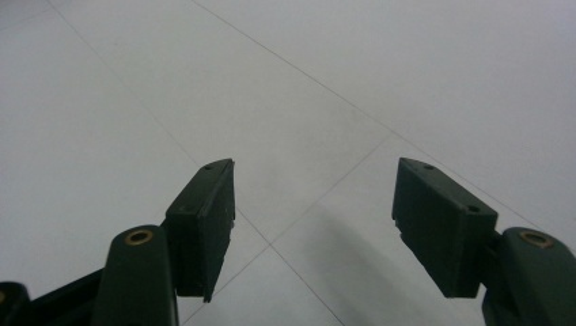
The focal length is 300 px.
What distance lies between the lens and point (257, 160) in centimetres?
16.8

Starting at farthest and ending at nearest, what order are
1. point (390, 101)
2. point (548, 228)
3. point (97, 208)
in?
point (390, 101) > point (97, 208) > point (548, 228)

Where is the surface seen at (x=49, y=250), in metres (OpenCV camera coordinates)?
(-0.122, 0.045, 0.150)

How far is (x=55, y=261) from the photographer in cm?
14.7

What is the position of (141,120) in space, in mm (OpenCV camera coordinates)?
(-94, -27, 191)

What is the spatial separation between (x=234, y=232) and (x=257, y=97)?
0.092 meters

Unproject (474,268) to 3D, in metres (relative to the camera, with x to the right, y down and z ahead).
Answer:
(0.044, 0.025, 0.068)

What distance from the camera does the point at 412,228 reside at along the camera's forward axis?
0.087 metres

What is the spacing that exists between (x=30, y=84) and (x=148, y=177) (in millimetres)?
137

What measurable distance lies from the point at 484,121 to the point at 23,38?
1.162ft

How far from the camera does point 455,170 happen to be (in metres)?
0.155

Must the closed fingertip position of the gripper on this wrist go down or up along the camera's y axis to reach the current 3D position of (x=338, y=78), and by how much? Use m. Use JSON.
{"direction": "up", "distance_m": 0.063}

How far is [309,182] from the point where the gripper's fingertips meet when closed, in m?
0.046

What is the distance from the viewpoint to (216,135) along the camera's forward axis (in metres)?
0.180

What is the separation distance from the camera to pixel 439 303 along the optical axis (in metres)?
0.123

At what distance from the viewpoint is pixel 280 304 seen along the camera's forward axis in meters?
0.127

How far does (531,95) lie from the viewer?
0.582 ft

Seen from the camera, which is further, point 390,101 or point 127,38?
point 127,38

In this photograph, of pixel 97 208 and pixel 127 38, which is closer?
pixel 97 208

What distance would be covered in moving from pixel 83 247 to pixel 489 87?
0.820 ft

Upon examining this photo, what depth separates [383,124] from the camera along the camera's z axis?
175 millimetres

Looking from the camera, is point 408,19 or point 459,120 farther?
point 408,19

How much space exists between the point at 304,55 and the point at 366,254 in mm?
145

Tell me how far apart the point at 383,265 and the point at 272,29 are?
7.43 inches

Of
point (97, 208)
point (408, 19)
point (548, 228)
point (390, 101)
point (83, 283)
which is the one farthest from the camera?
point (408, 19)

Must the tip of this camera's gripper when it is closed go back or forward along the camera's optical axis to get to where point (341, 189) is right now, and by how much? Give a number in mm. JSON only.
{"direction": "forward", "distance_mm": 42}

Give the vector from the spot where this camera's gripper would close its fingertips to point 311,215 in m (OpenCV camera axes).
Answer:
(0.003, 0.020, 0.035)
